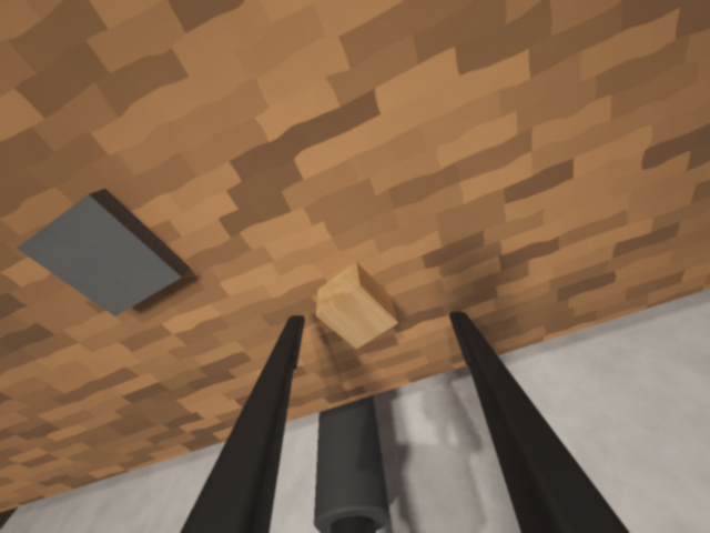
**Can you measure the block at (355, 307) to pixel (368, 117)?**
87 mm

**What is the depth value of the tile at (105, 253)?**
125 mm

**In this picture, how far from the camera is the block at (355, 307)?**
135 mm

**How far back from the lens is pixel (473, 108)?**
113 mm

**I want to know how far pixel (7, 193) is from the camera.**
118 mm

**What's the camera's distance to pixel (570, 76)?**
110 mm

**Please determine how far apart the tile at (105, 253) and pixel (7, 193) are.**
46 mm

